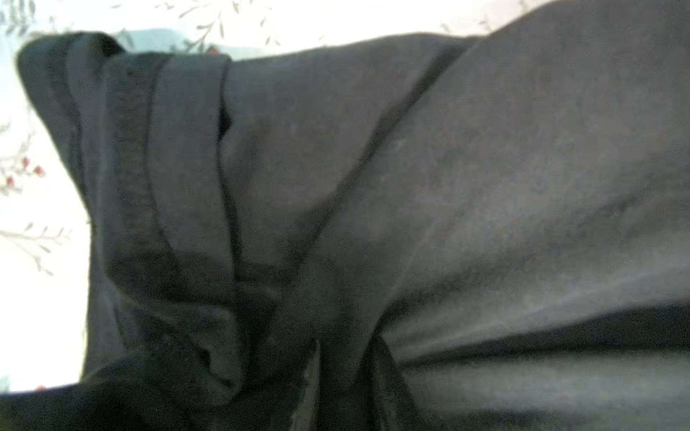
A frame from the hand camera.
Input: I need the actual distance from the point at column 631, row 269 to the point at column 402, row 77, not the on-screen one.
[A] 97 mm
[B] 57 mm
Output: [A]
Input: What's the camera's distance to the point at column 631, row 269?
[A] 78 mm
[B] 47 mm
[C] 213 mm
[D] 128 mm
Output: [A]
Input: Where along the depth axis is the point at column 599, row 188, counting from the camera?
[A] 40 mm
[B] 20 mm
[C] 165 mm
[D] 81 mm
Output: [D]
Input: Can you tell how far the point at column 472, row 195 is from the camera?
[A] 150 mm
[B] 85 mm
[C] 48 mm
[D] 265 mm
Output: [B]
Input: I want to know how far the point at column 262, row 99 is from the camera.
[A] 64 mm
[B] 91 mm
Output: [B]
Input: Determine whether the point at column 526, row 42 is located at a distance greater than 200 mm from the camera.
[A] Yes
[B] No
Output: [B]
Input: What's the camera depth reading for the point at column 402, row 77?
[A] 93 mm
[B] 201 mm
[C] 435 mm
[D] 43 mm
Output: [A]
